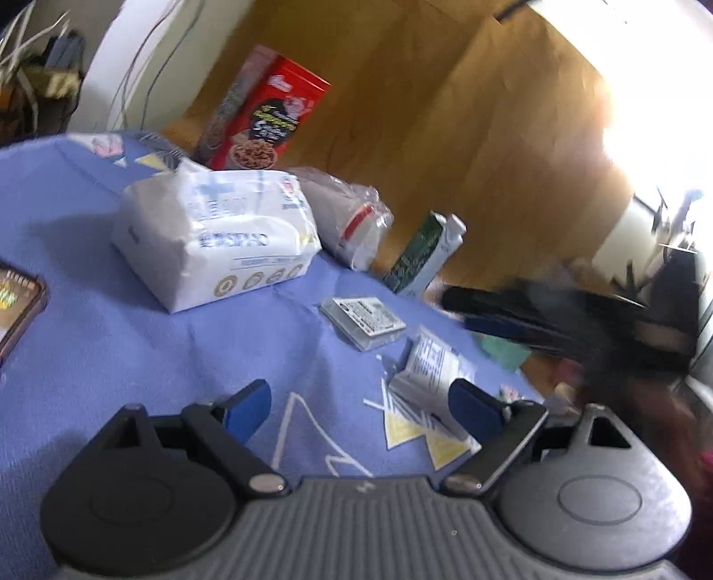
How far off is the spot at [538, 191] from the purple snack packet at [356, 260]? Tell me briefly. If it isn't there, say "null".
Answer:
null
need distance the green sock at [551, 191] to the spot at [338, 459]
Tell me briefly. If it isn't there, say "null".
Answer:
null
